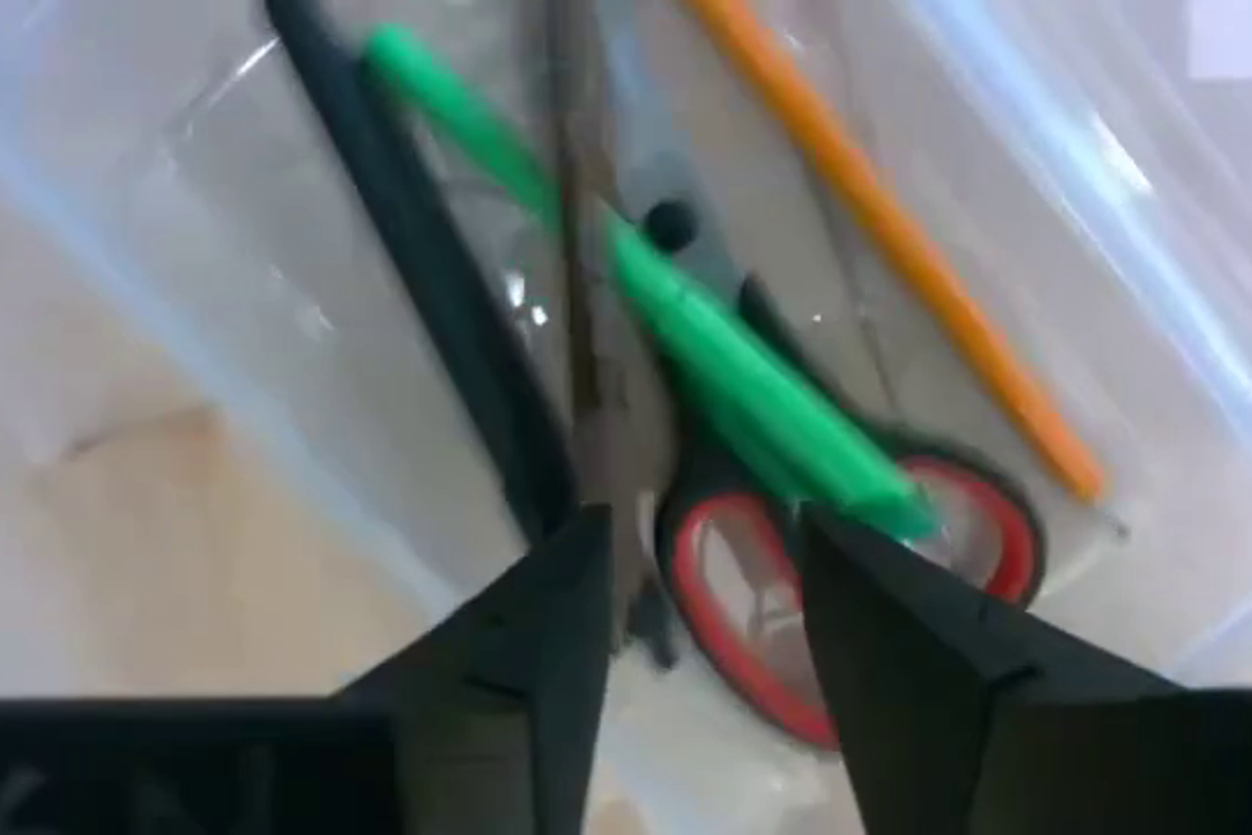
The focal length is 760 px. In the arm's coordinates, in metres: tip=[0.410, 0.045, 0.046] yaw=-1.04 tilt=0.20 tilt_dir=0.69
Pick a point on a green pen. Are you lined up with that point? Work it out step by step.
Green pen: at (817, 460)
Going straight down, the gripper lands at: (712, 482)
Error right in the image ≈ 0.018 m
Error up in the image ≈ 0.008 m
Image right, in the arm's axes = (cos(yaw), sin(yaw)) = (cos(-1.04), sin(-1.04)) = (0.506, -0.862)
Image up, in the arm's axes = (-sin(yaw), cos(yaw)) = (0.862, 0.506)
Move = error right · image right + error up · image up = 0.018 · (0.506, -0.862) + 0.008 · (0.862, 0.506) = (0.016, -0.011) m
Goal = tip + move = (0.410, 0.045) + (0.016, -0.011) = (0.426, 0.034) m
Length of the move = √(0.016² + (-0.011)²) = 0.019 m
Lined up (within 0.02 m)? 0.019 < 0.02, so yes
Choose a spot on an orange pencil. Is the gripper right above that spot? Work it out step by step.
Orange pencil: at (970, 337)
Going straight down, the gripper lands at: (712, 482)
Error right in the image ≈ 0.053 m
Error up in the image ≈ 0.028 m
Image right, in the arm's axes = (cos(yaw), sin(yaw)) = (cos(-1.04), sin(-1.04)) = (0.506, -0.862)
Image up, in the arm's axes = (-sin(yaw), cos(yaw)) = (0.862, 0.506)
Move = error right · image right + error up · image up = 0.053 · (0.506, -0.862) + 0.028 · (0.862, 0.506) = (0.051, -0.032) m
Goal = tip + move = (0.410, 0.045) + (0.051, -0.032) = (0.461, 0.013) m
Length of the move = √(0.051² + (-0.032)²) = 0.060 m
Lined up (within 0.02 m)? 0.060 ≥ 0.02, so no
